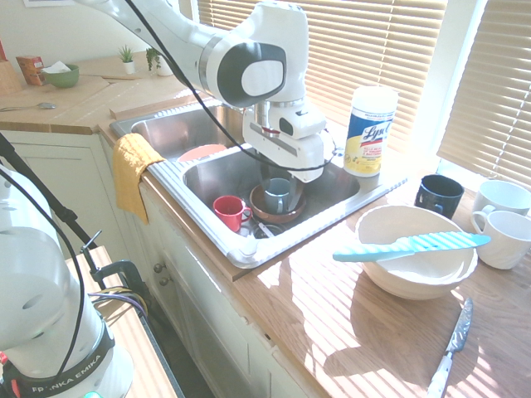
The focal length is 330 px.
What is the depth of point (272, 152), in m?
0.592
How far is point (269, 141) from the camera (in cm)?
58.9
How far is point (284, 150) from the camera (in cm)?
55.9
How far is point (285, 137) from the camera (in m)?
0.523
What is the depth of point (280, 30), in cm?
44.0
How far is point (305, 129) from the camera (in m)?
0.494
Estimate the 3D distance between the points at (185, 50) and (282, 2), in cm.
14.9
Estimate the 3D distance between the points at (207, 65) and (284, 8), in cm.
12.8
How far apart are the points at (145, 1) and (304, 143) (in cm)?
28.2
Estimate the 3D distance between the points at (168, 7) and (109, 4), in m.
0.107
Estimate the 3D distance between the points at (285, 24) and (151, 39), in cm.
18.4
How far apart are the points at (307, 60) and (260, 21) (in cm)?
9.6
